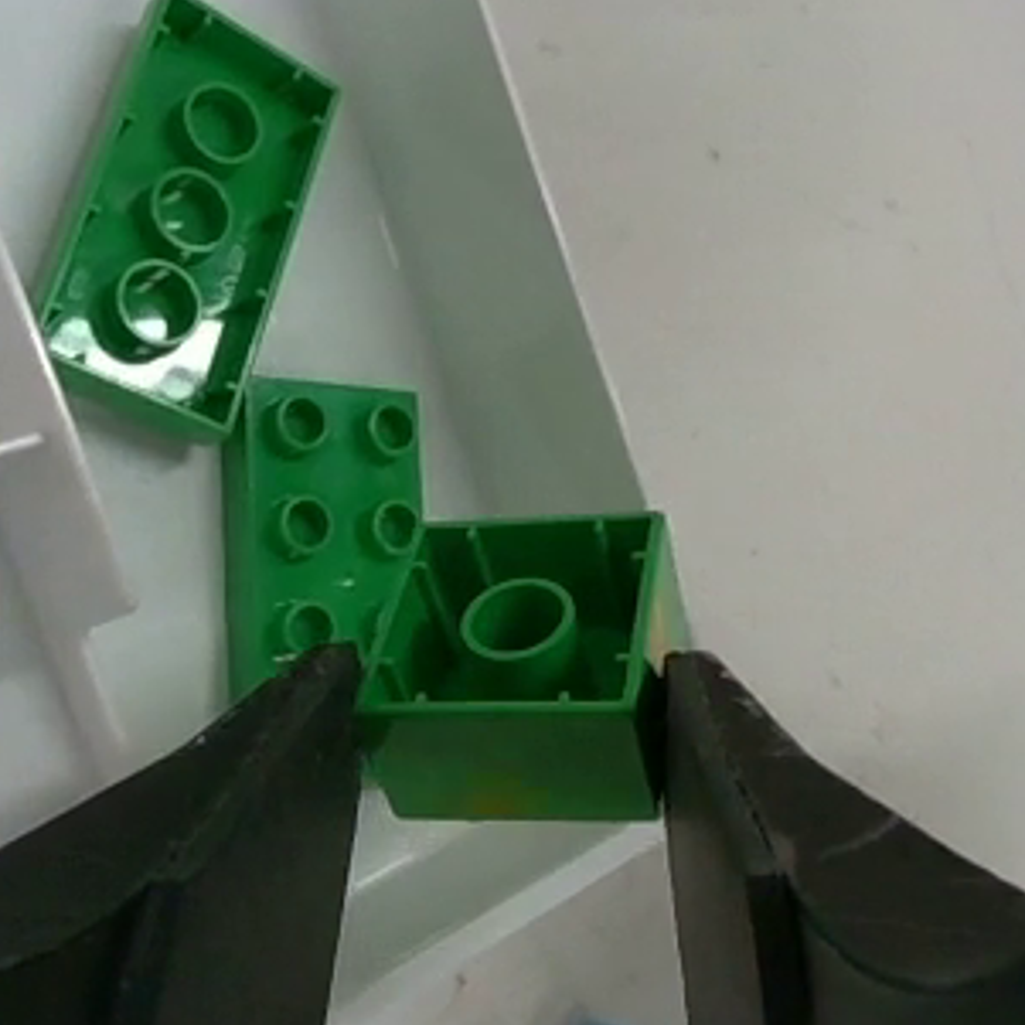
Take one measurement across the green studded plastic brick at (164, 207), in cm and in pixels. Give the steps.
Physical span: about 3.2 cm
Endpoints: (80, 180), (287, 247)
Span in the image = sqrt((287 - 80)^2 + (247 - 180)^2) = 218 px
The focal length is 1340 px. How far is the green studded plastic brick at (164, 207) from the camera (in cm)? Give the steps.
Distance = focal length * physical span / span in the image = 1340 * 3.2 / 218 = 19.7 cm
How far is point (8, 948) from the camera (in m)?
0.068
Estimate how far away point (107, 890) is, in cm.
8.1
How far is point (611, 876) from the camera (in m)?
0.250
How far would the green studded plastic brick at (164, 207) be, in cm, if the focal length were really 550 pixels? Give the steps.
Distance = focal length * physical span / span in the image = 550 * 3.2 / 218 = 8.1 cm
